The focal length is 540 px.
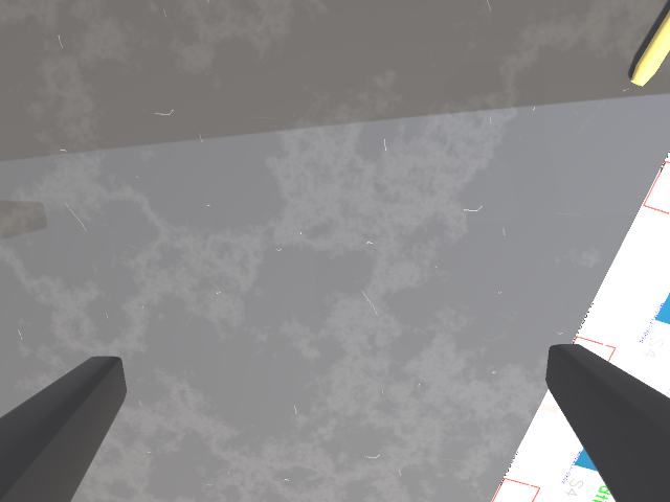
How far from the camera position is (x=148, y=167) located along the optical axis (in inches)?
10.55

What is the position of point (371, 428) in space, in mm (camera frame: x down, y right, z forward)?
(103, 21, 315)

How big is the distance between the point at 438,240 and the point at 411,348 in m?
0.063

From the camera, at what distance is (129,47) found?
0.821ft

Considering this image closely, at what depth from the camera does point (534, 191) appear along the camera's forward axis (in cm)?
26.9

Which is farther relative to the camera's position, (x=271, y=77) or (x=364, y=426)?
(x=364, y=426)

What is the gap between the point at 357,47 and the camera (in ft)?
0.815

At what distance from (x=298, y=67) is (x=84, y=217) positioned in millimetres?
132

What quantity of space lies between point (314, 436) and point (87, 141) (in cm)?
20.2

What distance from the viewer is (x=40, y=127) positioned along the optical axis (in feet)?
0.861

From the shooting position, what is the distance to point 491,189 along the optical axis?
269 millimetres

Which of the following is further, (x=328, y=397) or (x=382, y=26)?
(x=328, y=397)

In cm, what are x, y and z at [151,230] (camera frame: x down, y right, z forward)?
(-1.0, -9.4, 27.8)

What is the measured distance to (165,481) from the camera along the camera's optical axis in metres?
0.329

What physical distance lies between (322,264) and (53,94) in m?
0.152

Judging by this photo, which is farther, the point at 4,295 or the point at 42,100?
the point at 4,295

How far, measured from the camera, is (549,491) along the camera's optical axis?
1.218 m
